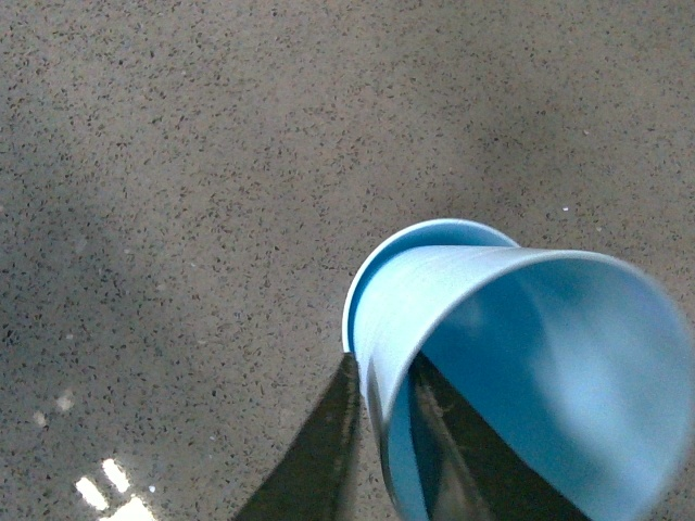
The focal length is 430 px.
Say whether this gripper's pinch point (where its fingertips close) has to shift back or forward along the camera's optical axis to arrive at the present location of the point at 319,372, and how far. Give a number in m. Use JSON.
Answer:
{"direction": "forward", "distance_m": 0.122}

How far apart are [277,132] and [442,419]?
19.9 centimetres

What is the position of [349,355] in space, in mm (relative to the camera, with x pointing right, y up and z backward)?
(0, -20, -95)

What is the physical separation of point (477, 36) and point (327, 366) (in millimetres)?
217

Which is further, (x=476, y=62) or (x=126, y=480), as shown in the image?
(x=476, y=62)

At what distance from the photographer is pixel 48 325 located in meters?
0.209

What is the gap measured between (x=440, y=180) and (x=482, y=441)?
19.4 centimetres

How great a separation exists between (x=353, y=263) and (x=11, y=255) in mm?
170

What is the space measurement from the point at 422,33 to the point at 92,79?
189 millimetres

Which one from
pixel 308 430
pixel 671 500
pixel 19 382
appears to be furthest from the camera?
pixel 671 500

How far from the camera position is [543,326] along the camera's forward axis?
0.148 meters

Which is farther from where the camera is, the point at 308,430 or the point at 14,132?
the point at 14,132

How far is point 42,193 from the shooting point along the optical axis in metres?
0.217

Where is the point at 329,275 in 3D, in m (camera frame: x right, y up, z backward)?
(-0.010, -0.005, -0.230)

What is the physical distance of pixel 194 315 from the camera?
21.8cm

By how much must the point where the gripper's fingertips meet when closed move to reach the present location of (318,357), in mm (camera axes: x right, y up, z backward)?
(-23, -25, -123)

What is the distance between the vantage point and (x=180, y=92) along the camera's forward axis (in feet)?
0.768

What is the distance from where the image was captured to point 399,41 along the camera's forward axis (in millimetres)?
256

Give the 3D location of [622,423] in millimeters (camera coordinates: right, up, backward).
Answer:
(71, -41, -110)

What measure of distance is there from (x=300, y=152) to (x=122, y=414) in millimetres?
161

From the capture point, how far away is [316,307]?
0.227 m

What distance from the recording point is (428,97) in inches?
9.96

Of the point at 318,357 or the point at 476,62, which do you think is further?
the point at 476,62

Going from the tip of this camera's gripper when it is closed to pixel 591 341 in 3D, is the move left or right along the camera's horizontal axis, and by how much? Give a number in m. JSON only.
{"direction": "right", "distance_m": 0.064}

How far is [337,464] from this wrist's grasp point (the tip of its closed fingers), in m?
0.037

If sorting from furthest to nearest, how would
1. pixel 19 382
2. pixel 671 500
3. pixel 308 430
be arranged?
pixel 671 500
pixel 19 382
pixel 308 430

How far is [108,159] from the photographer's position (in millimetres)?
224
